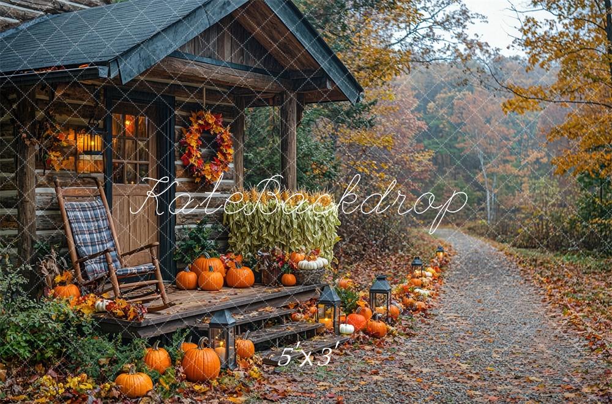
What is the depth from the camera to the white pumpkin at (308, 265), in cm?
744.1
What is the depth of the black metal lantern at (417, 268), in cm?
1082.0
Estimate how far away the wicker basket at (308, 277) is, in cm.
747.7
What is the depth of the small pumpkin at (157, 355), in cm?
496.5
